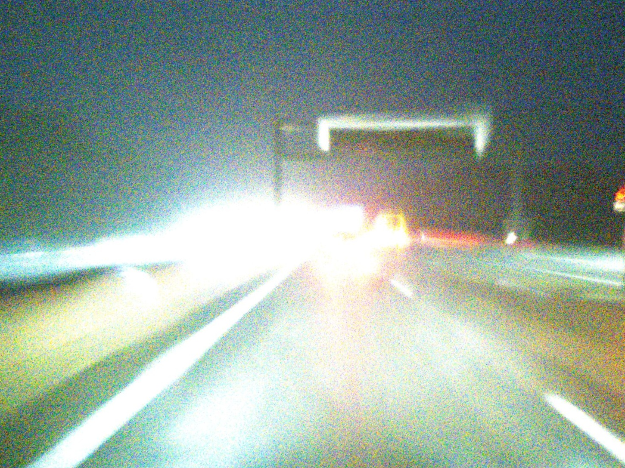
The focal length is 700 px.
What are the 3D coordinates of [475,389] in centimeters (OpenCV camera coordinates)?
(159, 144, 671)

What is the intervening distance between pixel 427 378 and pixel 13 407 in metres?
3.97

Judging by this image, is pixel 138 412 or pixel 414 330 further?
pixel 414 330

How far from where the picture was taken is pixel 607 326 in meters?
11.3

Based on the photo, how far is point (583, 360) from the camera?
817 centimetres

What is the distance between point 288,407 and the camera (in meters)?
6.10

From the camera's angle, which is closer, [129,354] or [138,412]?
[138,412]

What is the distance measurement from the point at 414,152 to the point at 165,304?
145ft

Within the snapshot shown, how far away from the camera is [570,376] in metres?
7.42

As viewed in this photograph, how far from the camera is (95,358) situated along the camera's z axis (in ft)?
26.4

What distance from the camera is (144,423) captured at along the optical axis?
5649 mm

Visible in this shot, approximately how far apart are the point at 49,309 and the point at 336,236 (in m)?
23.1

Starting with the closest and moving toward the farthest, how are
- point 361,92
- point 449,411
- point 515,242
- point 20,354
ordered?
point 449,411
point 20,354
point 515,242
point 361,92

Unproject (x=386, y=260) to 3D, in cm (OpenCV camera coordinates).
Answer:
(324, 112, 3026)

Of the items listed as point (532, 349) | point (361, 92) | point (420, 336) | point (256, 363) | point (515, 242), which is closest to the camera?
point (256, 363)

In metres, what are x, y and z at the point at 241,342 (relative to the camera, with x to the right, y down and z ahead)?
(-0.99, 1.44, 9.79)

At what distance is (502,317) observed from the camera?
12412mm

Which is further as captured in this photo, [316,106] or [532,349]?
[316,106]

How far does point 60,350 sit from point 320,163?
156 feet

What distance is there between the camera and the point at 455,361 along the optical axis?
8.10m

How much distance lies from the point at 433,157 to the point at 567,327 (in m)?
44.0

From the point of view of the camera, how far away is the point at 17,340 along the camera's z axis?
662 centimetres

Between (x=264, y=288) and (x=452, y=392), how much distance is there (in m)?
12.5
